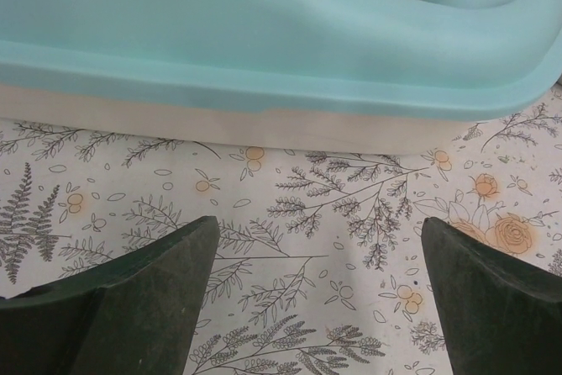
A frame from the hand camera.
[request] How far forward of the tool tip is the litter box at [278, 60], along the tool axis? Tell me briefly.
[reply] About 64 millimeters.
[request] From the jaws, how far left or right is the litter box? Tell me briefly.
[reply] 20 millimeters left or so.
